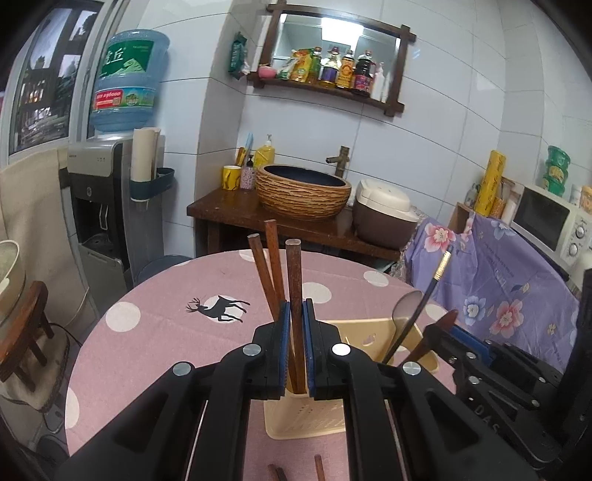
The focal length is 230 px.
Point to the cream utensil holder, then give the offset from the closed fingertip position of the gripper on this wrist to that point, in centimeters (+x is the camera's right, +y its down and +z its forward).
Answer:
(306, 418), offset (0.9, 11.4, 2.7)

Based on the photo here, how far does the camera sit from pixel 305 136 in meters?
1.03

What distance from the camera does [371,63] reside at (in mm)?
740

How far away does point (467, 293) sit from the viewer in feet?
2.57

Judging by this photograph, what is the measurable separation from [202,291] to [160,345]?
0.14 metres

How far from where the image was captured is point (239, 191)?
1.00 m

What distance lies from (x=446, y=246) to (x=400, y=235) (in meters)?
0.20

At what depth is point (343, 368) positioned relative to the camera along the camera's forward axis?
0.07 meters

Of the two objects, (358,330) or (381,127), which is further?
(381,127)

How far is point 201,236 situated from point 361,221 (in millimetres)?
651

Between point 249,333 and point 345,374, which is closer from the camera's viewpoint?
point 345,374

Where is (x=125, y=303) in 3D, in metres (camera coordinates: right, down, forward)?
(-0.310, 0.100, 0.316)

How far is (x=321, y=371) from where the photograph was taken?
7.0cm

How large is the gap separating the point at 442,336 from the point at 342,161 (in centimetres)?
99.0

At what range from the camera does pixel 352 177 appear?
3.631ft

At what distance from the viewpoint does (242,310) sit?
38.6 cm

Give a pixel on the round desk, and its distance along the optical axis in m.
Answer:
(147, 343), 0.269 m

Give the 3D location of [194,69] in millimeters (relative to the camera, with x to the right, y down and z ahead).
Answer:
(-374, -653, 571)

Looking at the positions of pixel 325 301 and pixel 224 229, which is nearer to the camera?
pixel 325 301
